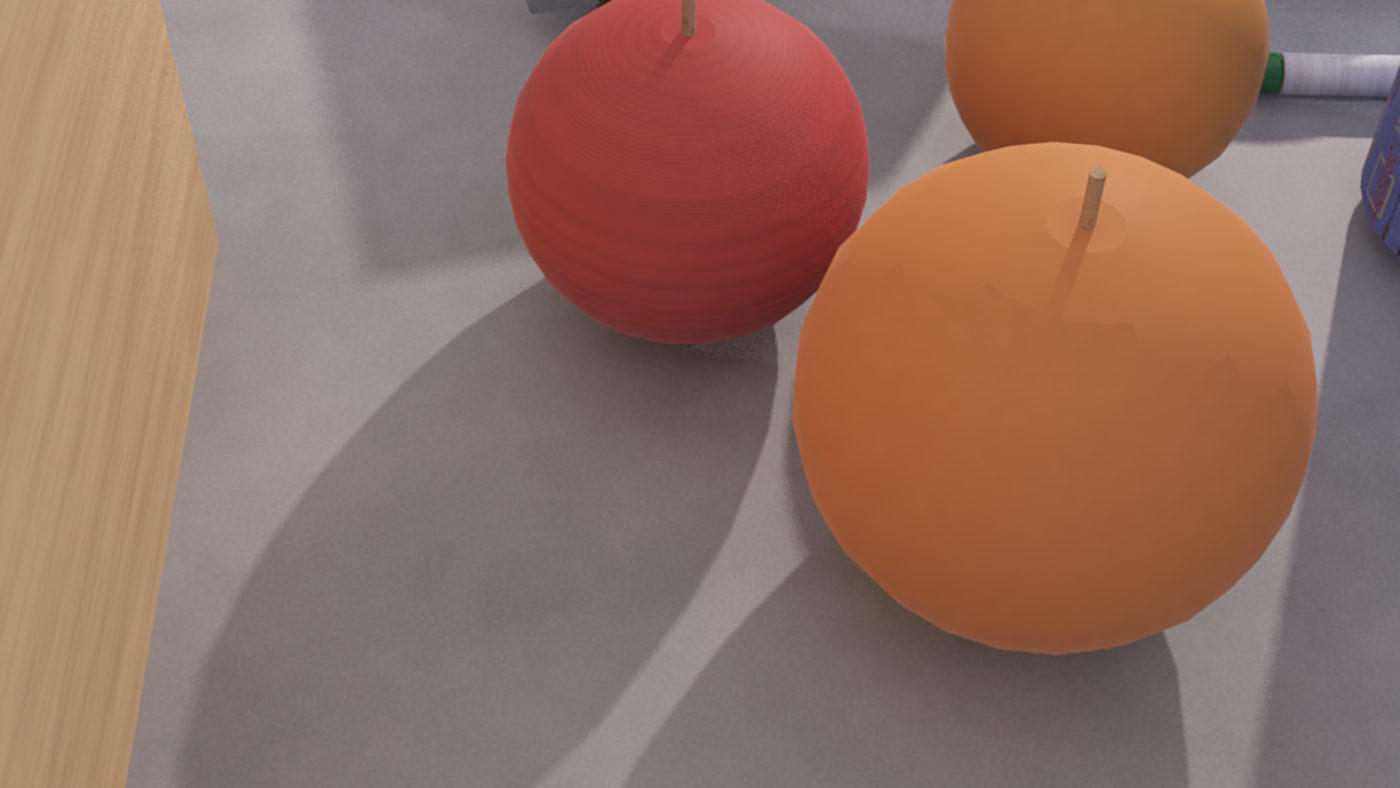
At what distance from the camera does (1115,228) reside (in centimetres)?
28.0

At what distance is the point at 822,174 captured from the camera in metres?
0.33

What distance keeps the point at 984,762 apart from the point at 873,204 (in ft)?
0.43

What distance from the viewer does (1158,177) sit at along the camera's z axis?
293mm

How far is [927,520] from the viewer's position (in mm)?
280

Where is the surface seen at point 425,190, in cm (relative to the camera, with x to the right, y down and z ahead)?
(-5.7, -4.2, 39.6)

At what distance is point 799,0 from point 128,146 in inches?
7.01

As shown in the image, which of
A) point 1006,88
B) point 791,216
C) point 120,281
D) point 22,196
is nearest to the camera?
point 22,196

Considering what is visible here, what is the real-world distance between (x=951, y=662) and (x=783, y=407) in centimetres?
6.3

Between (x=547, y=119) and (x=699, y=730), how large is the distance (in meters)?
0.11

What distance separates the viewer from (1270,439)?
10.94 inches

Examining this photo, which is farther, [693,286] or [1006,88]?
[1006,88]

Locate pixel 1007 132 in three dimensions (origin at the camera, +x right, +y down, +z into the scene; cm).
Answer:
(6.0, -5.1, 37.0)

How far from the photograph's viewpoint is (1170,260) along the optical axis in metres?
0.28

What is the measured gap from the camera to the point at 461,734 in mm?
310

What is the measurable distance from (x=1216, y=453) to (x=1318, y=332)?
0.367 ft

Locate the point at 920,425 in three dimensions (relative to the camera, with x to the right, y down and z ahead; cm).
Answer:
(3.2, 0.5, 27.6)

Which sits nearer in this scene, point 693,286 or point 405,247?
point 693,286

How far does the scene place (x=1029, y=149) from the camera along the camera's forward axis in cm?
30.0

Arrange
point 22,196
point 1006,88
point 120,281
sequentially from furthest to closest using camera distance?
1. point 1006,88
2. point 120,281
3. point 22,196

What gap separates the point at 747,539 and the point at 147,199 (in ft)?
0.39

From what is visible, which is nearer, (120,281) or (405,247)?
(120,281)

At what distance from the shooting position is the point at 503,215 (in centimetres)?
39.1
